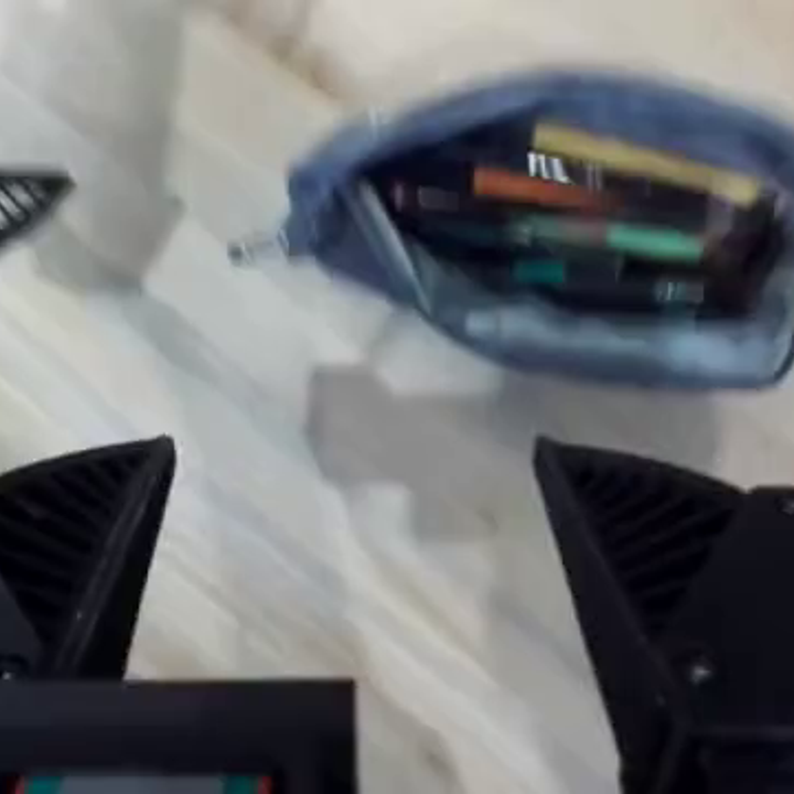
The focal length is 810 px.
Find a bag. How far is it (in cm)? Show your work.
Pixel: (614, 345)
Endpoints: (534, 370), (593, 76)
Span in pixels = √((593 − 534)² + (370 − 76)²) = 300 px
True span ≈ 11.3 cm
Distance = focal length × true span ÷ span in pixels = 810 × 11.3 ÷ 300 = 30.5 cm
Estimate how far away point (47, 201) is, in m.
0.316
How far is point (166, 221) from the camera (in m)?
0.424
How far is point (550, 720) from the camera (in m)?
0.422
